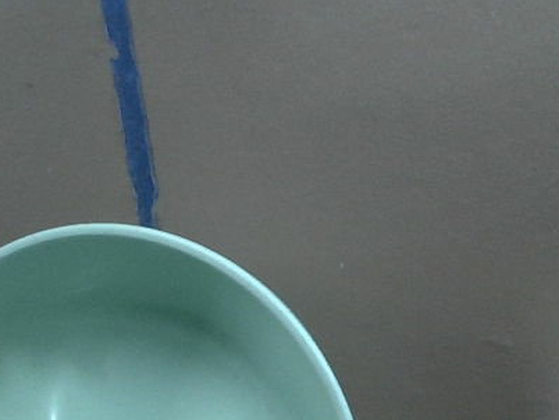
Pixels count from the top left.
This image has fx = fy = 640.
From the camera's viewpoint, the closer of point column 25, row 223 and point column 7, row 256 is point column 7, row 256.
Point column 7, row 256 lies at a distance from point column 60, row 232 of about 0.015 m.
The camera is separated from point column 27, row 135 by 0.231 m.
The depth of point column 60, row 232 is 0.177 m.
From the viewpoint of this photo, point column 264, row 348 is 0.200 m away.
